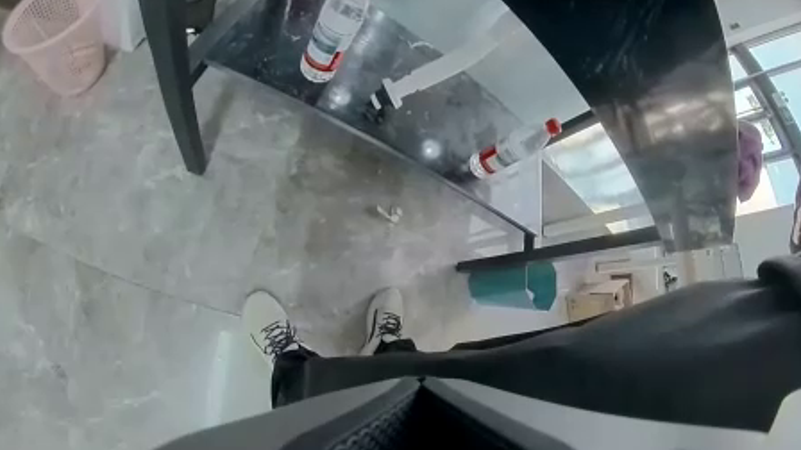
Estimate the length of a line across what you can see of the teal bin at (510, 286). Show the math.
Real size ≈ 32.1 cm
Edge pixels: (469, 285), (555, 285)
Size in pixels = 555 - 469 = 86 px
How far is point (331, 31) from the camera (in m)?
0.327
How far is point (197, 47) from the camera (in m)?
0.310
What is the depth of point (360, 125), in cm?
47.7
